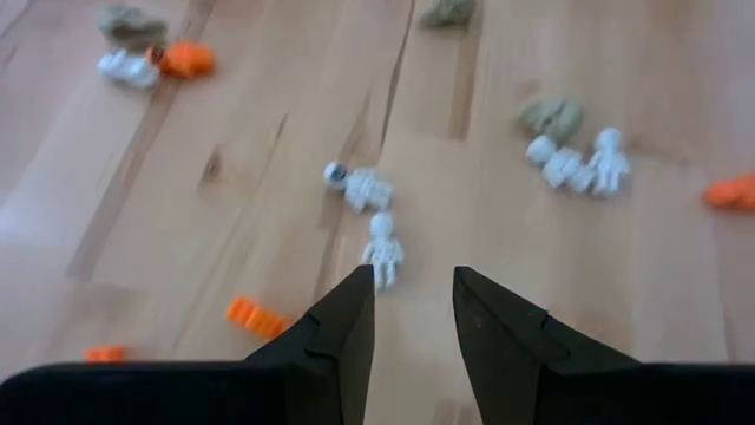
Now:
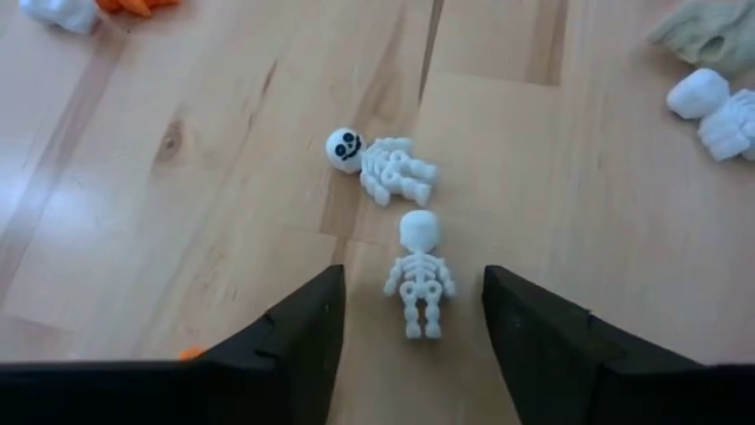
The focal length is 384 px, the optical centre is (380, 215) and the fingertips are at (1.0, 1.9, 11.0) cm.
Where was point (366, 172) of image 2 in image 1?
[350, 190]
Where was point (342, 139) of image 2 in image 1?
[335, 169]
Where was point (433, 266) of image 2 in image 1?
[391, 245]
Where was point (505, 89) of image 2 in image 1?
[435, 143]
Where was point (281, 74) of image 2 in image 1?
[290, 123]
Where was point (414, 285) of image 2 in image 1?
[380, 255]
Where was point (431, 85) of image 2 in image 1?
[389, 136]
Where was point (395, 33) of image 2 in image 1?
[365, 105]
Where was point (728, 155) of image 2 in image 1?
[556, 185]
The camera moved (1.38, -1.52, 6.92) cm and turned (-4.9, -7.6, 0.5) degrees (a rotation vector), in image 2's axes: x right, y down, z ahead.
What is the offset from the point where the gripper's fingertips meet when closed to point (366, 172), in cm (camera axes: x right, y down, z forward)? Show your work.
In image 1: (350, 190)
Lens distortion: small
Without the rotation = (350, 190) rotated by (4.9, 7.6, -0.5) degrees = (401, 157)
Disparity in x = 401 - 366 = 35 px
Pixels from centre = 401 - 380 = 21 px
Depth = (focal length × move right - pixels from centre × move ahead) / disparity = (384 × 1.38 - 21 × 6.92) / 35 = (529.92 - 145.32) / 35 = 384.6 / 35 = 11.0 cm
Right of the camera = (x - centre x) × depth / focal length = (366 - 380) × 11.0 / 384 = -0.4 cm
Down from the camera = (y - centre y) × depth / focal length = (172 - 215) × 11.0 / 384 = -1.2 cm
Offset = (right, down, depth) - fingertips = (-0.4, -1.2, 11.0) - (1.0, 1.9, 11.0) = (-1.4, -3.1, 0.0) cm
Between the fingers? no
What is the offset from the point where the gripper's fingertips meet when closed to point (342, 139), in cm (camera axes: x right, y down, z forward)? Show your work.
In image 1: (335, 169)
Lens distortion: small
Without the rotation = (335, 169) rotated by (4.9, 7.6, -0.5) degrees = (385, 136)
Disparity in x = 385 - 342 = 43 px
Pixels from centre = 385 - 380 = 5 px
Depth = (focal length × move right - pixels from centre × move ahead) / disparity = (384 × 1.38 - 5 × 6.92) / 43 = (529.92 - 34.6) / 43 = 495.32 / 43 = 11.5 cm
Right of the camera = (x - centre x) × depth / focal length = (342 - 380) × 11.5 / 384 = -1.1 cm
Down from the camera = (y - centre y) × depth / focal length = (139 - 215) × 11.5 / 384 = -2.3 cm
Offset = (right, down, depth) - fingertips = (-1.1, -2.3, 11.5) - (1.0, 1.9, 11.0) = (-2.1, -4.2, 0.5) cm
Between the fingers? no
